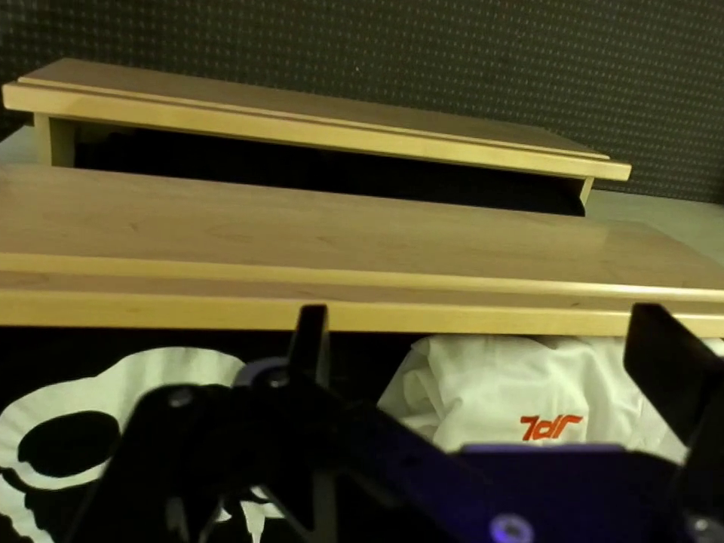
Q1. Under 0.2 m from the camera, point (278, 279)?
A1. No.

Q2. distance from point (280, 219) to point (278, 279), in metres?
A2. 0.087

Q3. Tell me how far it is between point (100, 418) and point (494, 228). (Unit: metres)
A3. 0.314

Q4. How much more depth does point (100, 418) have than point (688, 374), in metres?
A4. 0.196

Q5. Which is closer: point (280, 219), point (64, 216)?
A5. point (64, 216)

